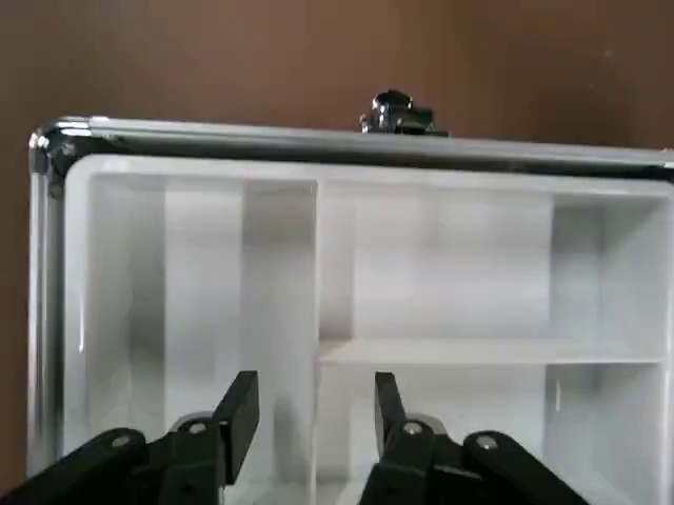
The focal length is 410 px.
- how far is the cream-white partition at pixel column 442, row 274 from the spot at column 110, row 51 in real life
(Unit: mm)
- It's about 234 mm.
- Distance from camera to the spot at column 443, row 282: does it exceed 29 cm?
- Nope.
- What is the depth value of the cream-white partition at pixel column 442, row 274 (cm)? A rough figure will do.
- 19 cm from the camera.
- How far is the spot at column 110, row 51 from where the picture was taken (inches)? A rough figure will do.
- The spot at column 110, row 51 sits about 10 in away.
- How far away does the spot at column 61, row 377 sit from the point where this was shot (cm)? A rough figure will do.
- 14 cm or so.
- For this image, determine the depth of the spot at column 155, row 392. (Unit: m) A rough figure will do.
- Depth: 0.18 m.
